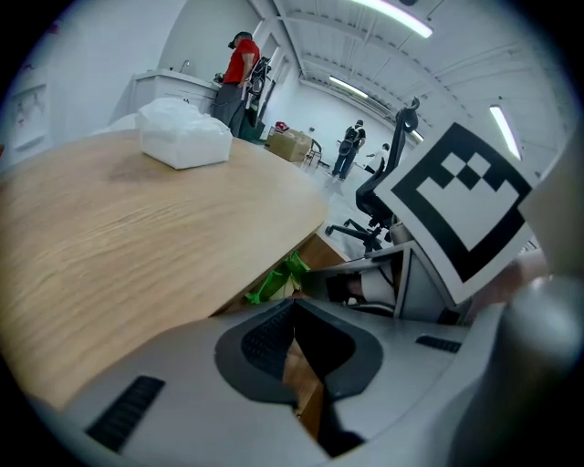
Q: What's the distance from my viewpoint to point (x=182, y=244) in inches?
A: 2.6
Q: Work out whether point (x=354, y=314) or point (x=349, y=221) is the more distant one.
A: point (x=349, y=221)
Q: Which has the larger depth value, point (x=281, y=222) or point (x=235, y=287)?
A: point (x=281, y=222)
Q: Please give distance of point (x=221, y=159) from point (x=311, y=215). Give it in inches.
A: 5.9
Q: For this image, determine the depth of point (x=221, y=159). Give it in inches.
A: 6.7
